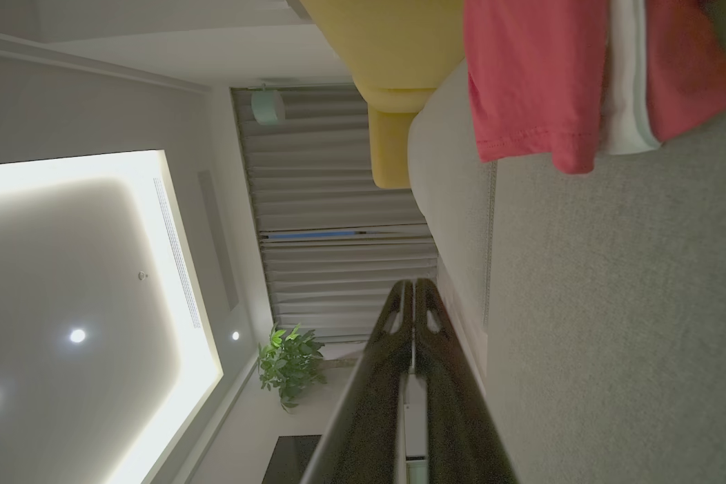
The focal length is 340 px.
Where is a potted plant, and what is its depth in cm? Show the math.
Location: (288, 362)
Edges: (259, 370), (320, 364)
Size in pixels = √((320 - 259)² + (370 - 364)²) = 61 px
Real size ≈ 60.2 cm
Depth = focal length × real size / size in pixels = 340 × 60.2 / 61 = 335.5 cm
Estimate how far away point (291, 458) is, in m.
2.657
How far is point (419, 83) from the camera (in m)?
1.258
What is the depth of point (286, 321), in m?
4.207
